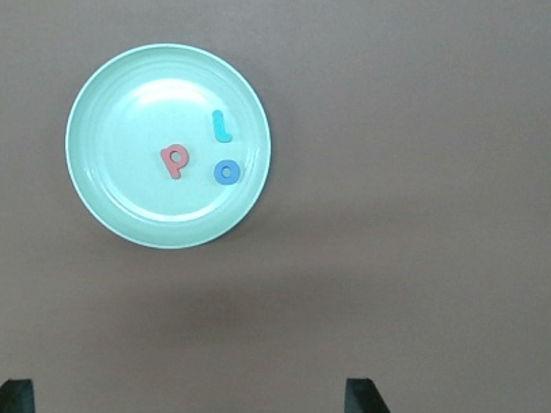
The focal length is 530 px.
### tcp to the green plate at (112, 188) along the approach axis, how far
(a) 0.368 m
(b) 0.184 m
a

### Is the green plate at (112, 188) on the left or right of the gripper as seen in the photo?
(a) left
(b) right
a

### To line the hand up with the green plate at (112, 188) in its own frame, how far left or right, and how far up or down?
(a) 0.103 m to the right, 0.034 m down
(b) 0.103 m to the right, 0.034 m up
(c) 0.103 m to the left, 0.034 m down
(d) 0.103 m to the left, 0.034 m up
d

